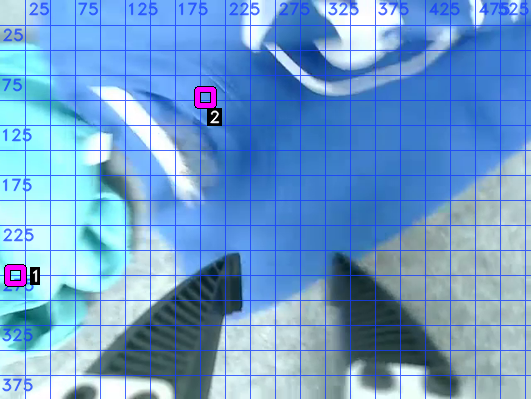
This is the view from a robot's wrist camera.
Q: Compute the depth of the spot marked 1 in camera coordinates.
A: 18.8 cm.
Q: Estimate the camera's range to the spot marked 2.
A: 17.4 cm.
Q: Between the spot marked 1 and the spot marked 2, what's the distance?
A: 13.0 cm.
